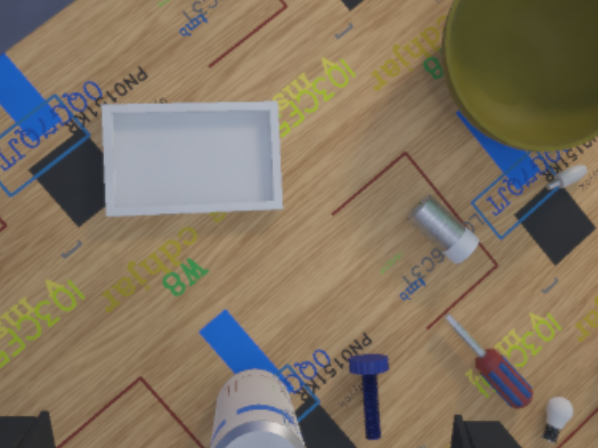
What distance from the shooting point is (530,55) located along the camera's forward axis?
0.477m

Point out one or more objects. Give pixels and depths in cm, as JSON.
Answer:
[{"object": "bolt", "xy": [370, 389], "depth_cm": 44.6}, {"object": "battery", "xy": [442, 230], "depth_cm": 44.6}, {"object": "plug", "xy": [568, 177], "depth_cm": 47.1}, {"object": "bulb", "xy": [557, 418], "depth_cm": 46.2}, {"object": "screwdriver", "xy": [495, 369], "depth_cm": 45.3}, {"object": "tray", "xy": [192, 158], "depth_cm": 45.3}]

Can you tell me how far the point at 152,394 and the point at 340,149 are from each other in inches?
8.82

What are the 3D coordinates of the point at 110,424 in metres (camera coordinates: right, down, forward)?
(-0.132, 0.141, 0.448)

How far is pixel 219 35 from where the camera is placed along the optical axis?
459mm

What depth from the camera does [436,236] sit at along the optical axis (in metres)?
0.450

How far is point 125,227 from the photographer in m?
0.451

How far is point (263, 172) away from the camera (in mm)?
458

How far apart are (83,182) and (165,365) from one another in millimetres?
142

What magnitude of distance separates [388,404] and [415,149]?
194 millimetres

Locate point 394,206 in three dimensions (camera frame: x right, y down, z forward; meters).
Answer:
(0.073, -0.013, 0.469)

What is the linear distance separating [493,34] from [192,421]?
1.210ft

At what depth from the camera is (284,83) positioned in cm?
46.3

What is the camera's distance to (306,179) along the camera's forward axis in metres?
0.464

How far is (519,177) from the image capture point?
0.479 metres
